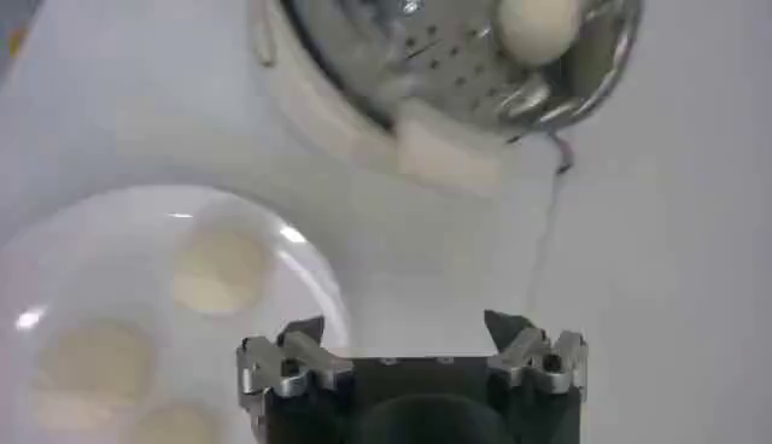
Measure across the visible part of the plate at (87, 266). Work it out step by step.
Physical span ~ 19.2 cm
Opposite edges: (174, 186), (174, 402)
Span in pixels = 402 - 186 = 216 px
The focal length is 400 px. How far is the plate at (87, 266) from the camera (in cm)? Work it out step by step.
Distance = focal length * physical span / span in pixels = 400 * 19.2 / 216 = 35.6 cm
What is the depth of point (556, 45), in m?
0.34
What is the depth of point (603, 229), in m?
0.60
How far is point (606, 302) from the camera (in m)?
0.60
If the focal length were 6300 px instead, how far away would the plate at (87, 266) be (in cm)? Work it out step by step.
Distance = focal length * physical span / span in pixels = 6300 * 19.2 / 216 = 560.0 cm
